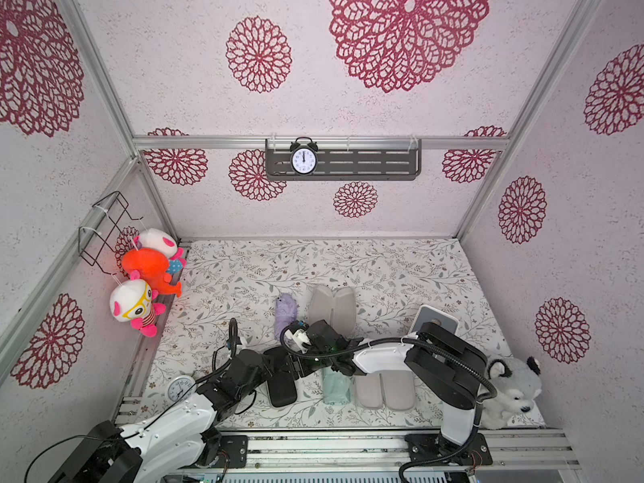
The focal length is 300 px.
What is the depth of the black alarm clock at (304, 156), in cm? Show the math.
Edge pixels: (304, 137), (304, 175)
Real size ≈ 12.0 cm
Size in pixels = 175 - 137 = 38 px
Distance = focal length · real size / size in pixels = 300 · 12.0 / 38 = 94.7 cm
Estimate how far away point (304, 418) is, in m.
0.808
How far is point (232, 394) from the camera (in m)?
0.670
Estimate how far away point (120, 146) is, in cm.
92.2
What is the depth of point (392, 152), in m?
0.999
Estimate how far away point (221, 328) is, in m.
0.984
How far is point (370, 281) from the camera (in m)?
1.107
